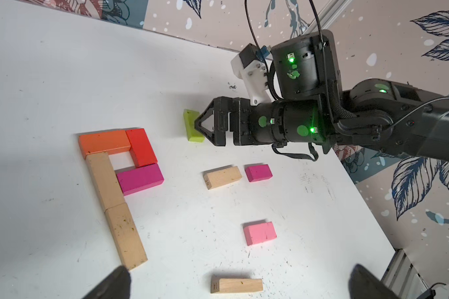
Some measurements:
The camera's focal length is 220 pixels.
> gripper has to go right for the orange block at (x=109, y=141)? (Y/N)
N
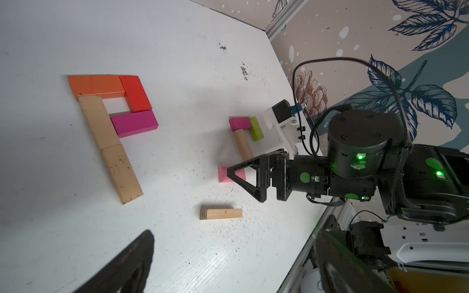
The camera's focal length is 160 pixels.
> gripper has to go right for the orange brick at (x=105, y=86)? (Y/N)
N
